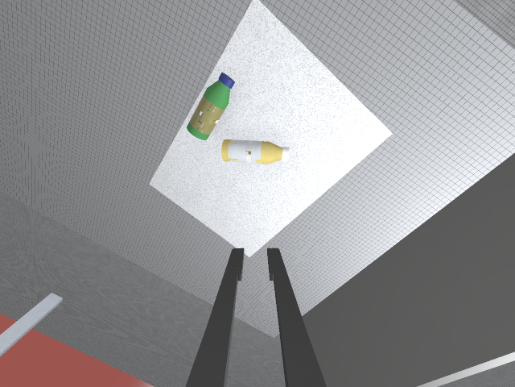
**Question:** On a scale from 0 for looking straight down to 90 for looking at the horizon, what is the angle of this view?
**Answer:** approx. 28°

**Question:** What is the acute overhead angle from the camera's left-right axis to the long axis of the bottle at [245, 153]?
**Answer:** approx. 1°

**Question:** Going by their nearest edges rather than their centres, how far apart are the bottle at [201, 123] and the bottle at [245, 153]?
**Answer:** approx. 3.2 cm

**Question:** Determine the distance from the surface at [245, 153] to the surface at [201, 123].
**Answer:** approx. 10.8 cm

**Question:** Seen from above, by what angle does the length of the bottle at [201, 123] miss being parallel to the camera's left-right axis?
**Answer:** approx. 54°

